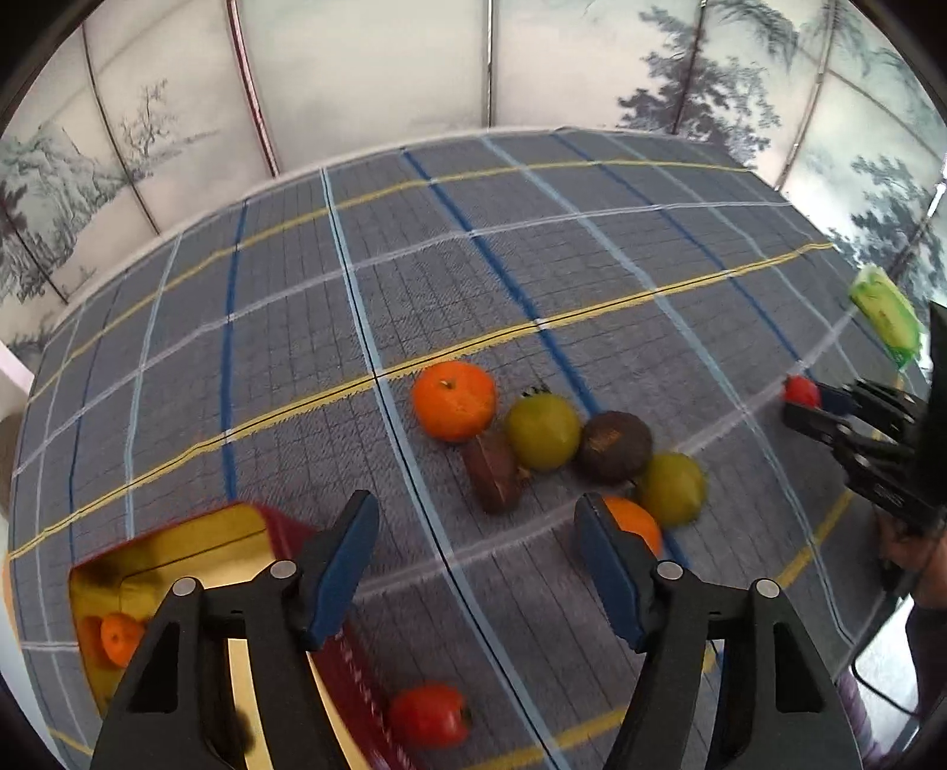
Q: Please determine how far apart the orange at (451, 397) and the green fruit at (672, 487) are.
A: 4 inches
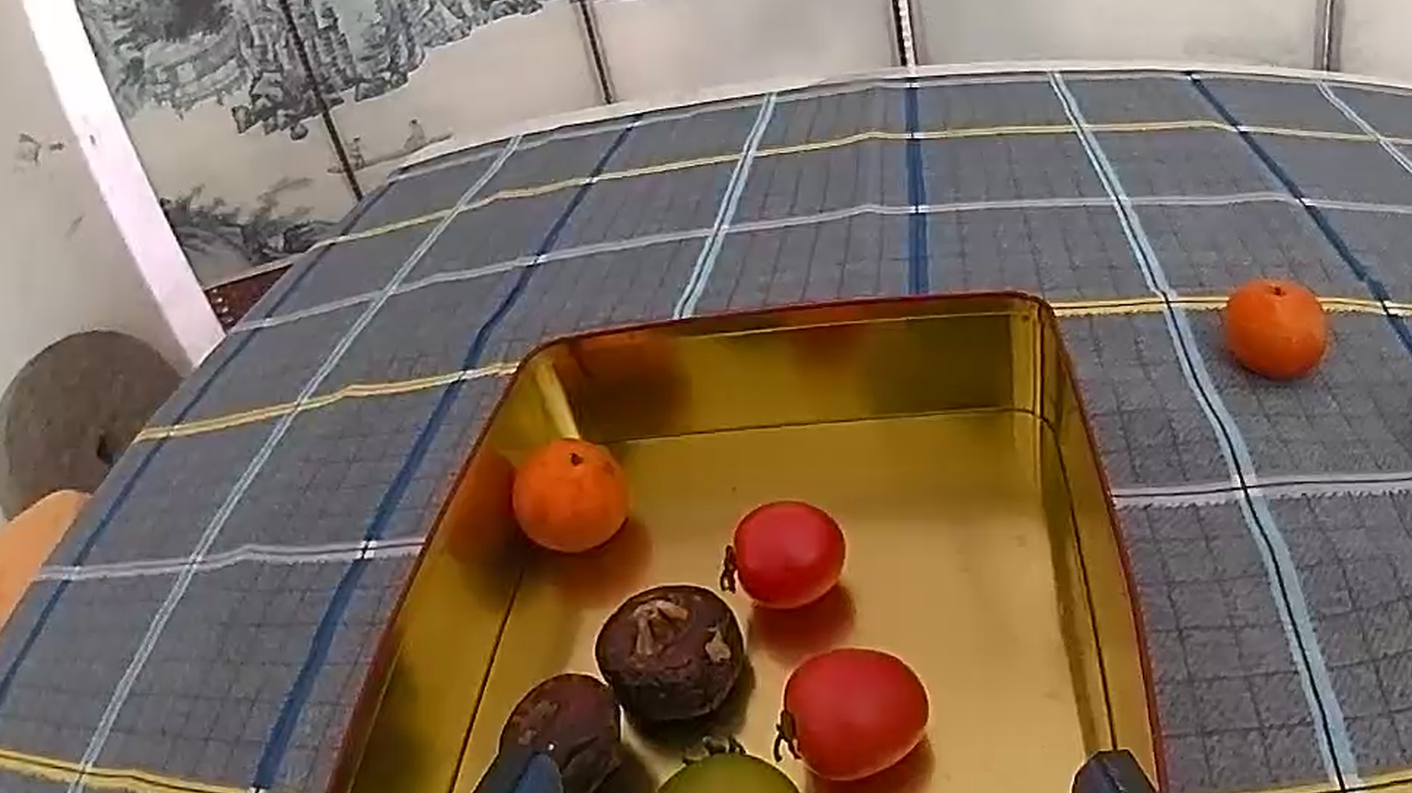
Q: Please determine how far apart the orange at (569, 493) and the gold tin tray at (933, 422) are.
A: 5 inches
